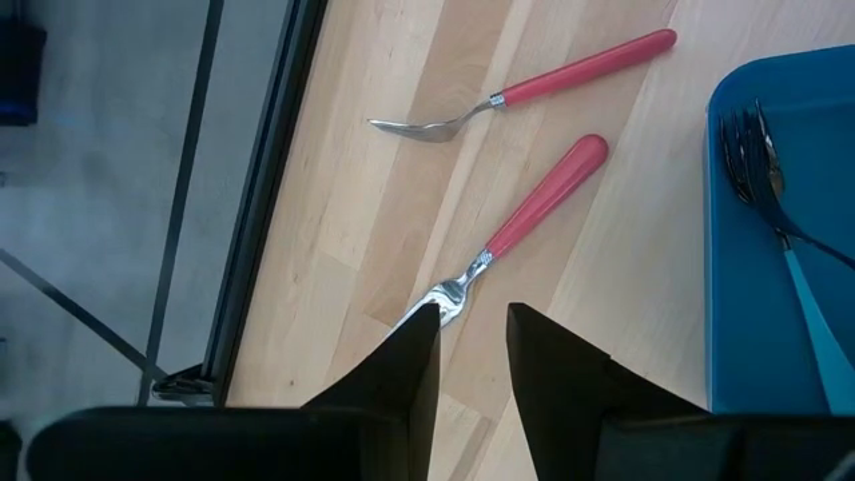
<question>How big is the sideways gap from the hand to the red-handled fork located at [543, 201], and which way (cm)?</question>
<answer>right by 5.9 cm</answer>
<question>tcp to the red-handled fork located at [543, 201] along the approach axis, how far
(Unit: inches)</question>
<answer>~6.6 in</answer>
